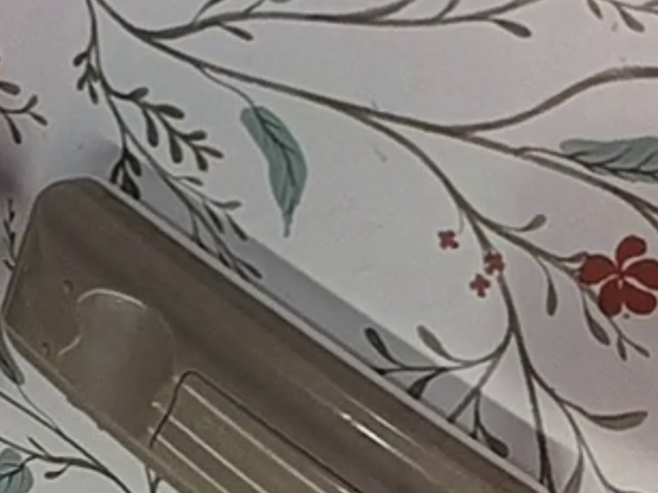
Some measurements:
distance from the surface at (24, 436) to the surface at (526, 185), in cm? Leave out the unit.
Answer: 15.6
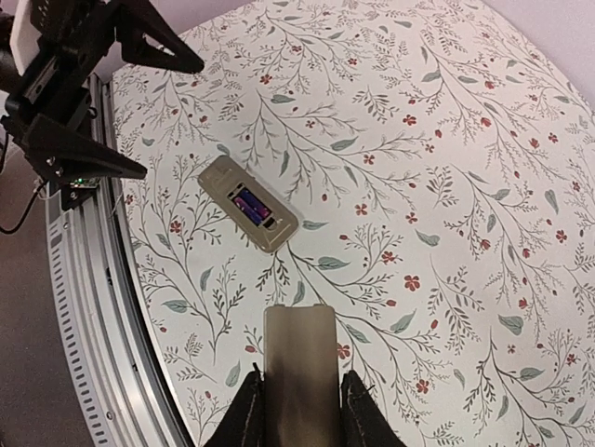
distance from the surface at (488, 433) to the surface at (142, 232), in cm? Leave out the unit.
Answer: 45.6
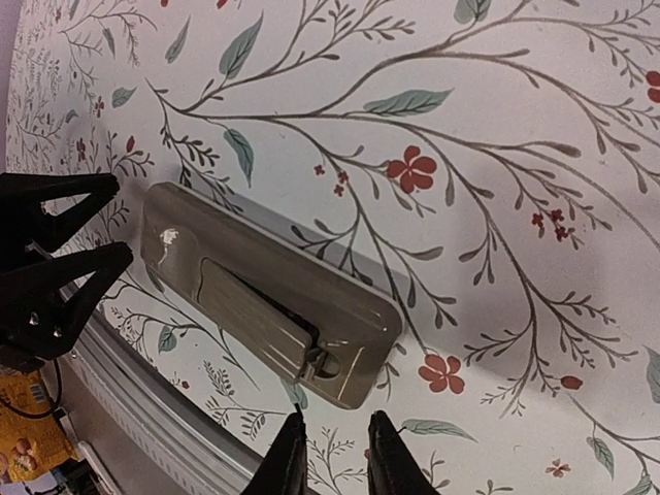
distance from the surface at (269, 105) to the surface at (388, 76), in cm? Leave out the unit.
Answer: 4.9
